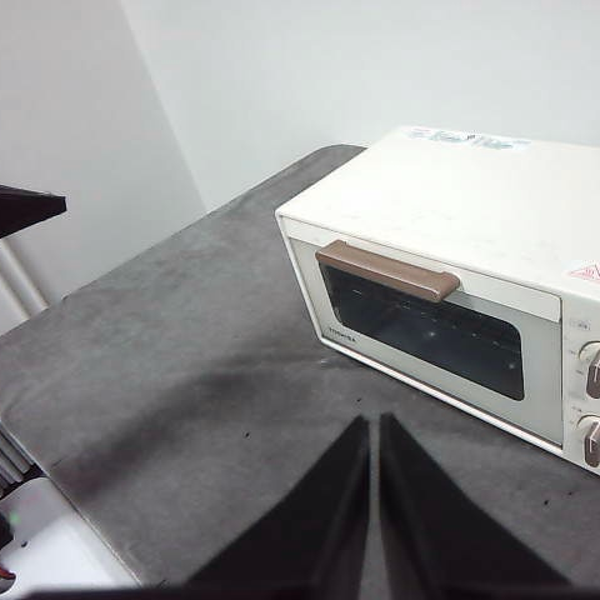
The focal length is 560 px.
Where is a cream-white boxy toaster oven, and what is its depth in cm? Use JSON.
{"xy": [545, 284], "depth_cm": 37.8}
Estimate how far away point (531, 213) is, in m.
0.451
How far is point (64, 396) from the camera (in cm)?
70.1
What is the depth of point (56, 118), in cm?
142.3
